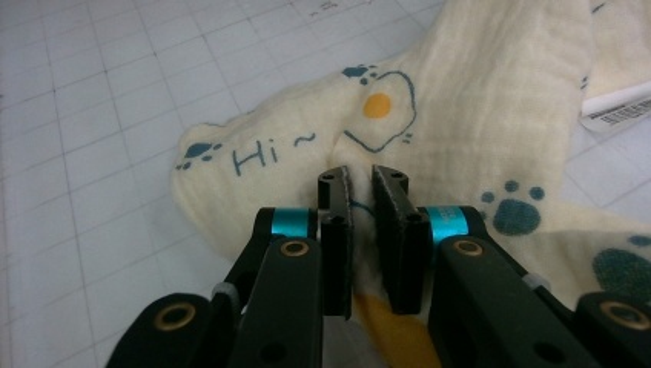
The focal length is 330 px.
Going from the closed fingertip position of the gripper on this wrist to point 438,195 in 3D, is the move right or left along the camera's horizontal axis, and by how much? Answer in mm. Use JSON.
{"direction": "right", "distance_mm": 26}

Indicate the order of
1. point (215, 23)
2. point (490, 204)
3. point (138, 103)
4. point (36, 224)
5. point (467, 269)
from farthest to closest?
point (215, 23), point (138, 103), point (36, 224), point (490, 204), point (467, 269)

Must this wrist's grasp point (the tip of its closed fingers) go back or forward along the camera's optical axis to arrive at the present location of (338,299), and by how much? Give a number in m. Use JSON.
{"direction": "back", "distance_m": 0.034}

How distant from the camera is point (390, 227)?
0.08 m

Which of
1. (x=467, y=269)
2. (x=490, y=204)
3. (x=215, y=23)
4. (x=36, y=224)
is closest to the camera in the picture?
(x=467, y=269)

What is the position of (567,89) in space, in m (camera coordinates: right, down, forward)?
(0.078, -0.030, 0.106)

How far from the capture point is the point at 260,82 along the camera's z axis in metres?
0.15

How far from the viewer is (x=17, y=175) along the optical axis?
13.2cm

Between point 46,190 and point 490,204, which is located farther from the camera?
point 46,190

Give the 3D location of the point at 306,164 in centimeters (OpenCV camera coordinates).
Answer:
(-0.6, -0.6, 11.0)

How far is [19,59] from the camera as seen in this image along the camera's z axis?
0.16 metres

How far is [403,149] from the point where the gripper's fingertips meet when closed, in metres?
0.03

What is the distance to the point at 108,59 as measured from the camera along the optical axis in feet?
0.53

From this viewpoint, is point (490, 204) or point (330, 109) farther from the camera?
point (330, 109)

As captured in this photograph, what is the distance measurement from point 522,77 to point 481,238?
2.34 inches

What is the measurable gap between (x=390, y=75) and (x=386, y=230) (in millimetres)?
68

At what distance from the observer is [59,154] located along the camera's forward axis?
0.14m

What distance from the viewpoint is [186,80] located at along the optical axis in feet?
0.50

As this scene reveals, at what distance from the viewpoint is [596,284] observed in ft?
0.29

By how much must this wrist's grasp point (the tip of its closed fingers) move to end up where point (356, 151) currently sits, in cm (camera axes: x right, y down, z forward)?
(0.2, -1.8, 0.2)

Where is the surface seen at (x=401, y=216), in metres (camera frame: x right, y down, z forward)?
(0.018, 0.008, 0.078)

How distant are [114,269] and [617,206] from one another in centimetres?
17.4

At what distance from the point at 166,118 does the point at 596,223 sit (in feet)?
0.52

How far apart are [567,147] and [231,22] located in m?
0.16

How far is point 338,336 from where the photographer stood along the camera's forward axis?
3.30 inches

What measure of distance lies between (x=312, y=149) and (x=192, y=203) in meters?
0.04
